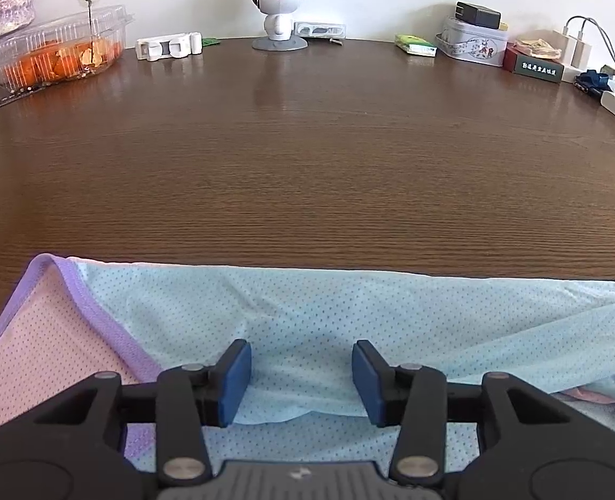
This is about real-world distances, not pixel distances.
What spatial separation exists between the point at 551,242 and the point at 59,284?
312 millimetres

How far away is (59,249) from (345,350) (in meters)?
0.187

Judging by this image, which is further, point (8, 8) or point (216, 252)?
point (8, 8)

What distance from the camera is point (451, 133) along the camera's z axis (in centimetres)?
34.8

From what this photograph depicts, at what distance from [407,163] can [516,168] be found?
0.105 metres

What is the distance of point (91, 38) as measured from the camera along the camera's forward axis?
0.479 m

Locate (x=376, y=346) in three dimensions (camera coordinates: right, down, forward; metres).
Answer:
(0.029, 0.040, 0.163)

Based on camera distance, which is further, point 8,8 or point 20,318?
point 8,8

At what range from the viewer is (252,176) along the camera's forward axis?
0.280m

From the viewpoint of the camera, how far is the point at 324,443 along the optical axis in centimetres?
13.4

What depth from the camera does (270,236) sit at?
0.233m

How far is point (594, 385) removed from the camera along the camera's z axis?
0.468 feet

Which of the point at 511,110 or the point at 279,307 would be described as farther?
the point at 511,110

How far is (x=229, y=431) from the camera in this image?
136 millimetres

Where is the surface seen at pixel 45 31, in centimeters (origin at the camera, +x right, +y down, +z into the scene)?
(-41.0, -34.4, 45.9)

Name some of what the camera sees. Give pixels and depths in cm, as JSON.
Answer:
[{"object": "dark brown wooden tabletop", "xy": [304, 160], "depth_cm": 29.9}, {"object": "white robot figurine", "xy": [274, 7], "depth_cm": 50.0}]

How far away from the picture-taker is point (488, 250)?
23.1 centimetres

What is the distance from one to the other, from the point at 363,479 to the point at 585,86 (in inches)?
30.06
